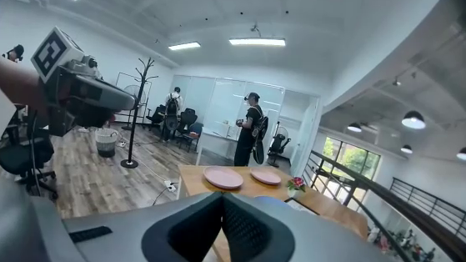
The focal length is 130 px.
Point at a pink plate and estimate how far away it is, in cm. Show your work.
Location: (222, 177)
Endpoints: (203, 171), (241, 183)
Size in pixels = √((241 - 203)² + (183 - 171)²) = 40 px
True size ≈ 24.5 cm
Depth = focal length × true size / size in pixels = 130 × 24.5 / 40 = 79.6 cm
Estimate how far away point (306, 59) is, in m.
2.727
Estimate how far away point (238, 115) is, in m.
3.582
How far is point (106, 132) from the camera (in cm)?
177.2
